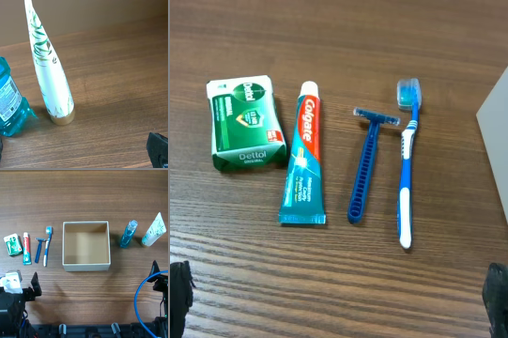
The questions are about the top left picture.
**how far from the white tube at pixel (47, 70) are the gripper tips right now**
The distance from the fingertips to the white tube at pixel (47, 70) is 0.130m.

